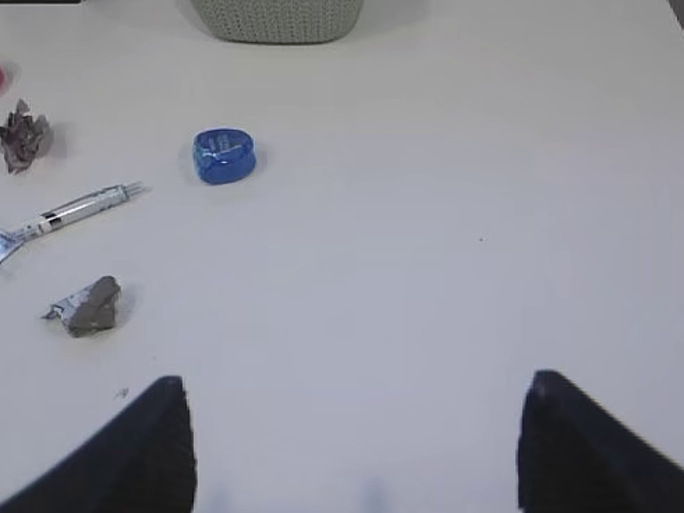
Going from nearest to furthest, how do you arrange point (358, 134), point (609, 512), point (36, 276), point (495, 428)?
point (609, 512) < point (495, 428) < point (36, 276) < point (358, 134)

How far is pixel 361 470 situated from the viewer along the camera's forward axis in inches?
13.18

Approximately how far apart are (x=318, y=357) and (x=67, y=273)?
16.1 cm

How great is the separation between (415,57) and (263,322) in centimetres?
26.3

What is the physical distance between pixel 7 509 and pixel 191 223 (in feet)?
1.192

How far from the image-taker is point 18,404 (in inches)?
14.24

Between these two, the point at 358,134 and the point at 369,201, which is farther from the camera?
the point at 358,134

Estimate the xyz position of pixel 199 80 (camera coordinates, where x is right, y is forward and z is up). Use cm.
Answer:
(-10.8, 52.4, 13.4)

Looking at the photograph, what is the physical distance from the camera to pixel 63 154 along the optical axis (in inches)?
18.77

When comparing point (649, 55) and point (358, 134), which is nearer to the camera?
point (358, 134)

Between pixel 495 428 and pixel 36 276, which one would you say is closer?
pixel 495 428

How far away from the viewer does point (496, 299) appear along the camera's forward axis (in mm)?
392

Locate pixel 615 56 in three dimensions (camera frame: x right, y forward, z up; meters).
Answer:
(0.211, 0.526, 0.155)

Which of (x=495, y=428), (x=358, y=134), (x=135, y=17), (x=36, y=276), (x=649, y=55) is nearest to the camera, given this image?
(x=495, y=428)

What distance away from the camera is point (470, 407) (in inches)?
13.86

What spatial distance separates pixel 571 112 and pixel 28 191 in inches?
14.86

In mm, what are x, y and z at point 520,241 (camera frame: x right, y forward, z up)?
(110, 418, 9)

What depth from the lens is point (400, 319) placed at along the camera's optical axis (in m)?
0.386

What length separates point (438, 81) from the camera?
20.28 inches

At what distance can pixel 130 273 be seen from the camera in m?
0.411

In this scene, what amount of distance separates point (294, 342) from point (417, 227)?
0.358 feet

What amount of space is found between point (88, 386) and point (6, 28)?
1.166 feet

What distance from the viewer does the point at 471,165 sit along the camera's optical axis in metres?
0.460
